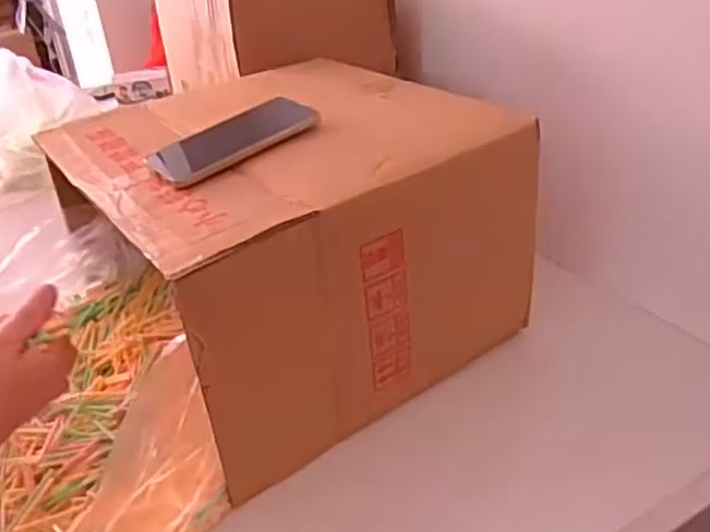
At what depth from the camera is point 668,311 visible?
823 millimetres

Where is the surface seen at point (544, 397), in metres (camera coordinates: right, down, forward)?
(0.233, 0.161, 0.844)

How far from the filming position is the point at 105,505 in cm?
53.0

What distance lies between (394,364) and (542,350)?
26.5cm

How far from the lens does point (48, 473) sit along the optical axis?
2.081 ft

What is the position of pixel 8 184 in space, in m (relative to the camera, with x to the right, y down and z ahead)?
(-0.628, -0.147, 1.244)

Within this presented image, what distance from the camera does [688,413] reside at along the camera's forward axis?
0.801 metres

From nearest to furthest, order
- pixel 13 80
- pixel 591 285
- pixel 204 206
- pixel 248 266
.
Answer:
1. pixel 248 266
2. pixel 204 206
3. pixel 591 285
4. pixel 13 80

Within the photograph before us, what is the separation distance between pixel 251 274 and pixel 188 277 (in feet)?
0.174

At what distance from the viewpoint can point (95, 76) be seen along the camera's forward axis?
229.0cm

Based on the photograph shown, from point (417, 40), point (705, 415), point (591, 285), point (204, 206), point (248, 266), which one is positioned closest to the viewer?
point (248, 266)

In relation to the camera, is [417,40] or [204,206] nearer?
[204,206]

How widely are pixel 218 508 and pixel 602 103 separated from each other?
0.631 m

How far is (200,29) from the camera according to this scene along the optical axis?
102.8cm

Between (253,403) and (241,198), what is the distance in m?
0.173

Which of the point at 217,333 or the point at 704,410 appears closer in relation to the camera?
the point at 217,333

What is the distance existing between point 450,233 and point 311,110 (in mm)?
188

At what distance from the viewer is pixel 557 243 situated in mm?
938

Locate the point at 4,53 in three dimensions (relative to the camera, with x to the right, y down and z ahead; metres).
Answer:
(-0.760, -0.461, 1.493)

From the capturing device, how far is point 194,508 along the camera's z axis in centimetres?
57.8

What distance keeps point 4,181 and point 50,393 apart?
2.821 ft

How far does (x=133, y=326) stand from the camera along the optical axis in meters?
0.786

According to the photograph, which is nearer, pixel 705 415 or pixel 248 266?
pixel 248 266
